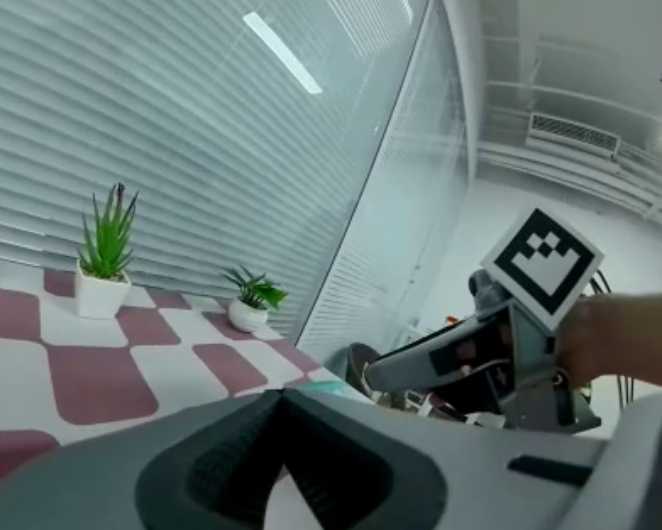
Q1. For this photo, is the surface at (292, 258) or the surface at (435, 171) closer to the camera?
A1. Going with the surface at (292, 258).

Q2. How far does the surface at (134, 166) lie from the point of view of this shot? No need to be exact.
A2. The camera is 28 cm from the surface at (134, 166).

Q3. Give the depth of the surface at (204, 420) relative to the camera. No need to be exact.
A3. Maybe 7 cm.

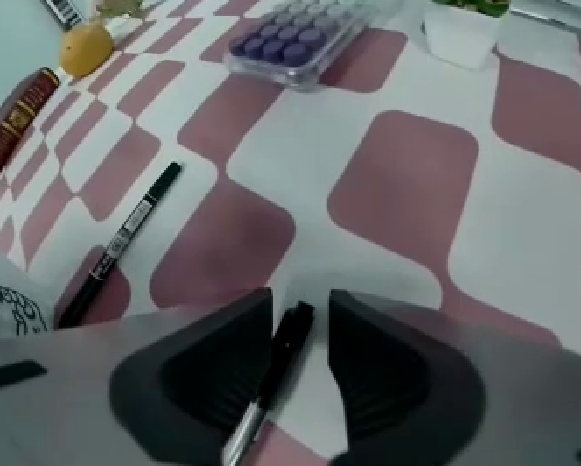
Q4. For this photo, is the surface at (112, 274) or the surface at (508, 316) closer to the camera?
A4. Going with the surface at (508, 316).

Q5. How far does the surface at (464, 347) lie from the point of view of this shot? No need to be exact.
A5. The camera is 7 cm from the surface at (464, 347).

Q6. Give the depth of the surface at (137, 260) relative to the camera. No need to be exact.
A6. Maybe 16 cm.

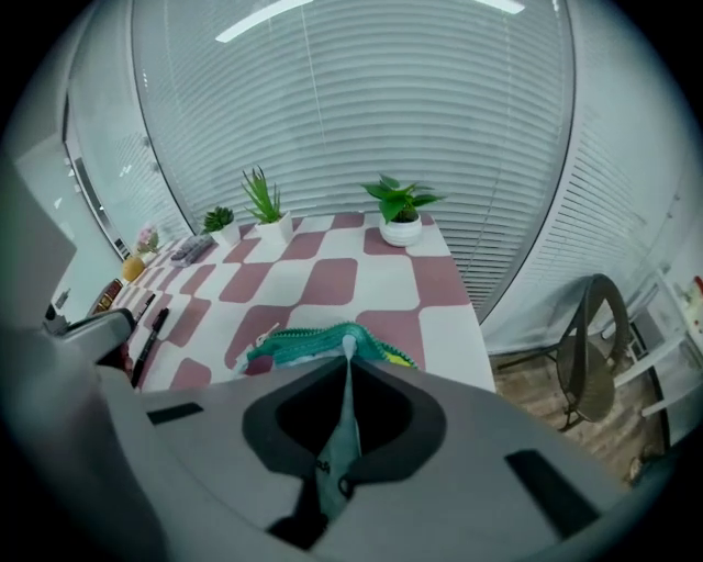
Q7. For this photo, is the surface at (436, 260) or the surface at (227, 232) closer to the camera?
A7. Going with the surface at (436, 260).

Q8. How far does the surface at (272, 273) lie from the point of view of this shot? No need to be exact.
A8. The camera is 23 cm from the surface at (272, 273).

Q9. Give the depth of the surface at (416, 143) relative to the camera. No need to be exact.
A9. Maybe 25 cm.

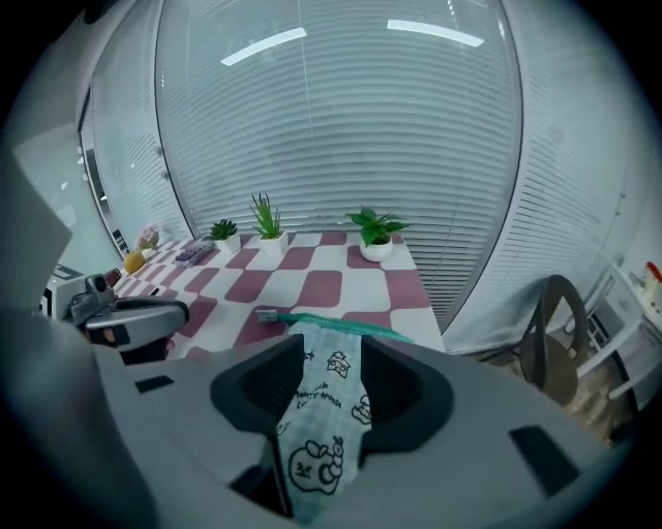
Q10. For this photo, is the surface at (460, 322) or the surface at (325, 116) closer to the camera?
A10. Going with the surface at (325, 116).

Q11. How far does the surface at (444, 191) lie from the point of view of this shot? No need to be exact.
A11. The camera is 32 cm from the surface at (444, 191).

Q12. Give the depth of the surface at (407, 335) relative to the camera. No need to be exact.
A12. Maybe 17 cm.

